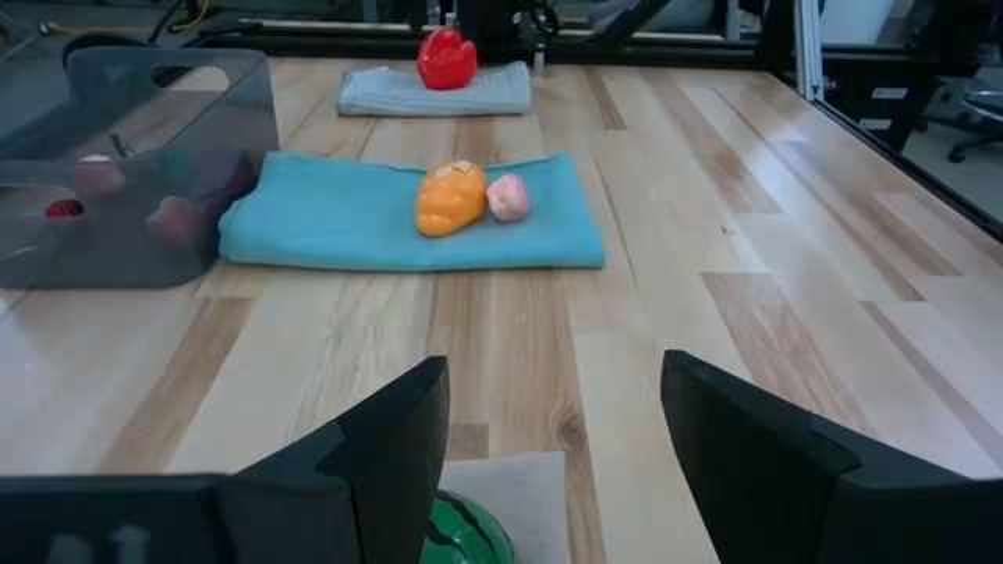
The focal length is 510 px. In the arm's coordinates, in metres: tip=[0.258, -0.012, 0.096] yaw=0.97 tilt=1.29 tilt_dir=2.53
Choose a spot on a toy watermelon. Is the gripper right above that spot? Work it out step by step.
Toy watermelon: at (467, 539)
Where the gripper would land: below the image
Gap right in the image ≈ -0.017 m
Gap up in the image ≈ -0.015 m, after correcting for the viewing angle (in raw pixels, the point is above the landing spot)
Image right, in the arm's axes = (cos(yaw), sin(yaw)) = (cos(0.97), sin(0.97)) = (0.565, 0.825)
Image up, in the arm's axes = (-sin(yaw), cos(yaw)) = (-0.825, 0.565)
Move = gap right × image right + gap up × image up = -0.017 × (0.565, 0.825) + (-0.015) × (-0.825, 0.565) = (0.003, -0.022) m
Target = tip + move = (0.258, -0.012) + (0.003, -0.022) = (0.261, -0.034) m
Distance to move = √(0.003² + (-0.022)²) = 0.022 m
Lined up (within 0.02 m)? 0.022 ≥ 0.02, so no
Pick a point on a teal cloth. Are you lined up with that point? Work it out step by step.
Teal cloth: at (325, 213)
Where the gripper would land: below the image
Gap right in the image ≈ -0.127 m
Gap up in the image ≈ 0.220 m
Image right, in the arm's axes = (cos(yaw), sin(yaw)) = (cos(0.97), sin(0.97)) = (0.565, 0.825)
Image up, in the arm's axes = (-sin(yaw), cos(yaw)) = (-0.825, 0.565)
Move = gap right × image right + gap up × image up = -0.127 × (0.565, 0.825) + 0.220 × (-0.825, 0.565) = (-0.253, 0.020) m
Target = tip + move = (0.258, -0.012) + (-0.253, 0.020) = (0.005, 0.008) m
Distance to move = √((-0.253)² + 0.020²) = 0.254 m
Lined up (within 0.02 m)? 0.254 ≥ 0.02, so no
